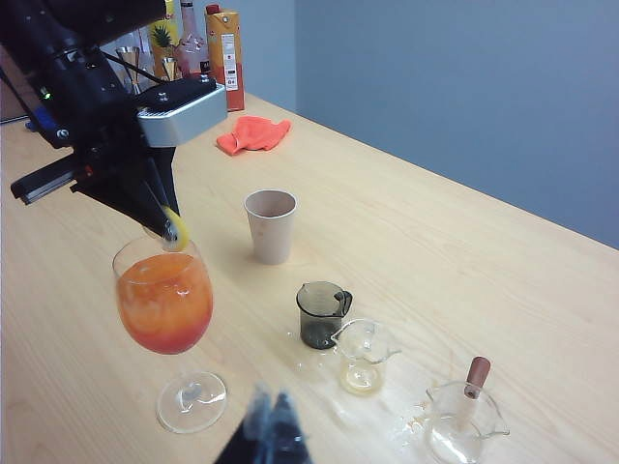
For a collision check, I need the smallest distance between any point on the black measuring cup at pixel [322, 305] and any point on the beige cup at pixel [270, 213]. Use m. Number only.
0.106
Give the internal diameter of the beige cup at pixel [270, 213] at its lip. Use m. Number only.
0.068
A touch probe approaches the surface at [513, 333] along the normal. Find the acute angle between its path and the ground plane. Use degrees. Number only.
90
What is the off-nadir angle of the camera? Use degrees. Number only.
54
